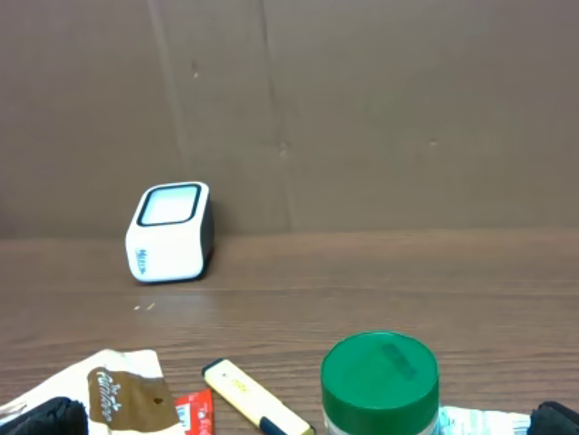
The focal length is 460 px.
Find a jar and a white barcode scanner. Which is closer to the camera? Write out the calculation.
Jar: pixel (378, 370), depth ≈ 25.1 cm
White barcode scanner: pixel (169, 232), depth ≈ 53.2 cm
Comparison: 25.1 < 53.2
Closer to the camera: jar
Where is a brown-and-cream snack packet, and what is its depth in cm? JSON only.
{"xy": [117, 383], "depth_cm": 35.3}
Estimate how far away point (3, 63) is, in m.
0.636
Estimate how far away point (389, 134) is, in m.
0.574
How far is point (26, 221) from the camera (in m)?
0.749
